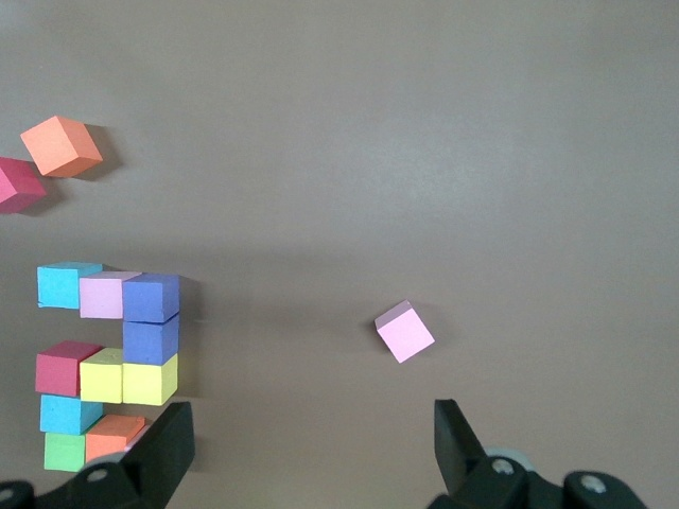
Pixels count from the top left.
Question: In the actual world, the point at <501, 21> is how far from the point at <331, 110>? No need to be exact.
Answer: ~0.27 m

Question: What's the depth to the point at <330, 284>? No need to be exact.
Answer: ~0.64 m

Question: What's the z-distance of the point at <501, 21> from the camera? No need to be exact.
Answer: ~0.58 m

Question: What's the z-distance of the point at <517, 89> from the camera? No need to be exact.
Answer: ~0.59 m

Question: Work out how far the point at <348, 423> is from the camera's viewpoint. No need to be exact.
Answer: ~0.66 m

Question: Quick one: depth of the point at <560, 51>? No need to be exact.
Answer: ~0.59 m

